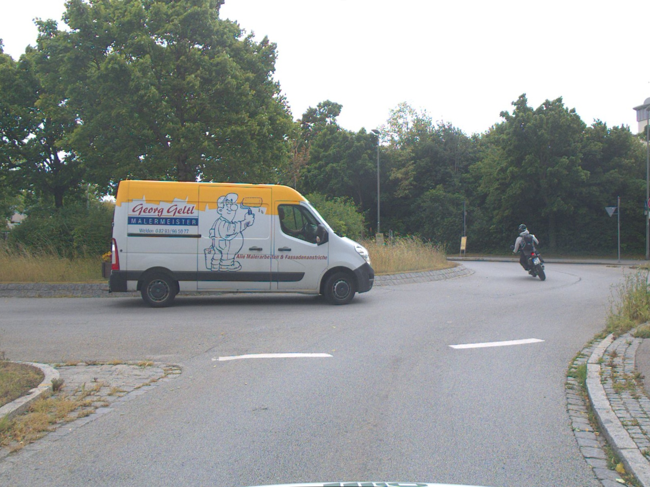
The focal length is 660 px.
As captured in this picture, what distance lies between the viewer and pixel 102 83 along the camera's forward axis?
58.7 feet

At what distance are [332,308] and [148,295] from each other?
368 centimetres

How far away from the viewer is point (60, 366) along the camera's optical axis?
25.4 ft

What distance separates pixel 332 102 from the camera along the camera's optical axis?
6195cm

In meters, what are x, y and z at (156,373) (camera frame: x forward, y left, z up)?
(7.36, 1.88, -1.38)

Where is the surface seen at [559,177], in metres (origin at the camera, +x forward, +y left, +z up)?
(37.71, -13.58, 3.66)

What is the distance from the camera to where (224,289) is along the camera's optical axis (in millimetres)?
13385

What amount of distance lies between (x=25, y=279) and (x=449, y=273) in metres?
12.1

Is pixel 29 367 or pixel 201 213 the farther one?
pixel 201 213

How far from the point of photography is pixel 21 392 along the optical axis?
19.9ft

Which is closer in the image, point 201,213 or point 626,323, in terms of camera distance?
point 626,323

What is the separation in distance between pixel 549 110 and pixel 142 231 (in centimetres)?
3180

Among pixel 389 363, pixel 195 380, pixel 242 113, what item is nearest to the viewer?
pixel 195 380

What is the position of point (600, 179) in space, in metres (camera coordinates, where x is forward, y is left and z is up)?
(38.69, -16.42, 3.66)

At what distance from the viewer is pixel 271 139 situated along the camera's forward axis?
20.6 m

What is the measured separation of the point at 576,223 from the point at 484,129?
1318 cm

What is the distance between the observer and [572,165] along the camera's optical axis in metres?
37.7

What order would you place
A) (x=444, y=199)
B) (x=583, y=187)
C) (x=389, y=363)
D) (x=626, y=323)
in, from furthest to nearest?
1. (x=444, y=199)
2. (x=583, y=187)
3. (x=626, y=323)
4. (x=389, y=363)

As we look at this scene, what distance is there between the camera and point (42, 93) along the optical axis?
77.1ft

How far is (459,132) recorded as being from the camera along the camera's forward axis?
158ft

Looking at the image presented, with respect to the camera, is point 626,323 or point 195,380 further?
point 626,323

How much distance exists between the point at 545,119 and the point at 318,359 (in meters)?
37.0

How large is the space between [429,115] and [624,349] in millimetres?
44350
